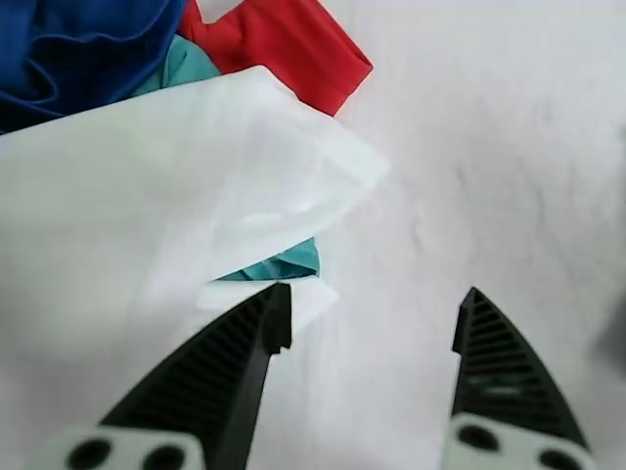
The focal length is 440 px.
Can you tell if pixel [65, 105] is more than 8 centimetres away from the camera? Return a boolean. True
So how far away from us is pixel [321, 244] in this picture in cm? 23 centimetres
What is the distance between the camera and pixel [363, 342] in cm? 24 centimetres
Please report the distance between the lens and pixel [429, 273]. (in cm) 23 centimetres
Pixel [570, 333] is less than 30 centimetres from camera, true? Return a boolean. True
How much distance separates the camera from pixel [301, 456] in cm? 26 centimetres
